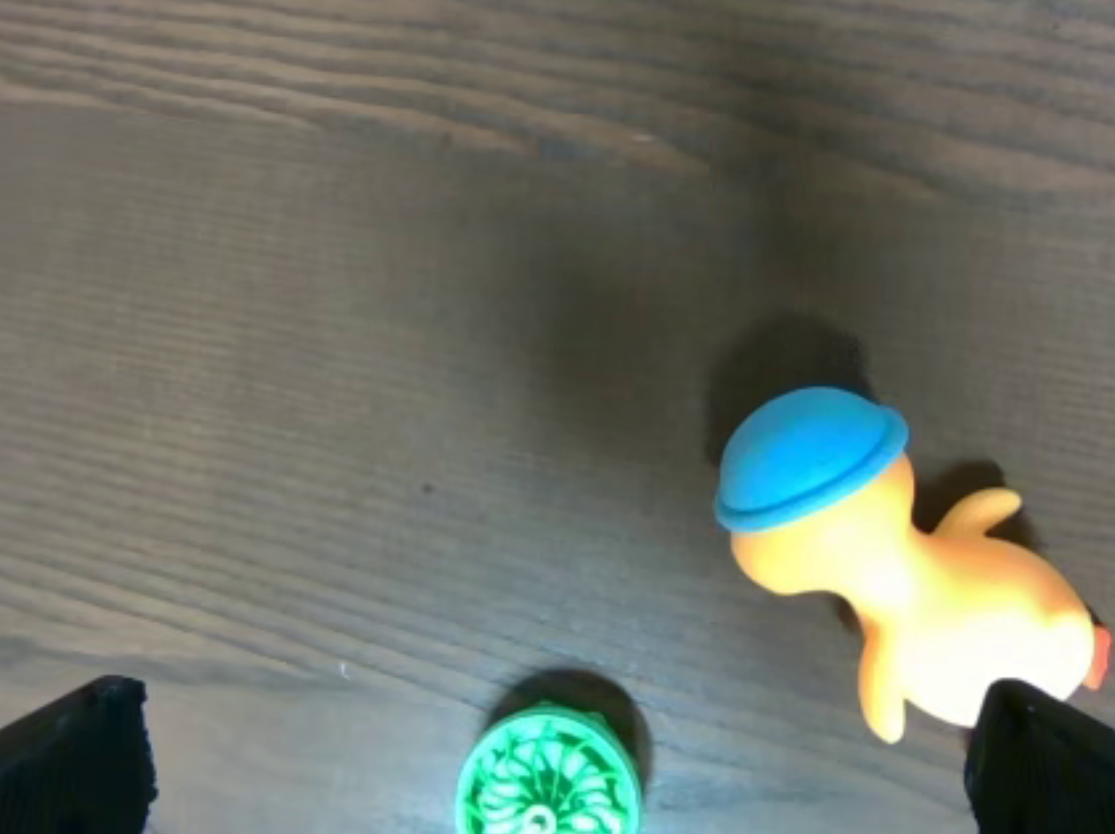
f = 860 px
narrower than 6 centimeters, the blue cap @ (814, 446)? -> yes
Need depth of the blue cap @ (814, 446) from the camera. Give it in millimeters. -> Looks like 213 millimeters.
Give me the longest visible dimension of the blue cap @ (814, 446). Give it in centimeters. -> Roughly 4.9 centimeters at its longest.
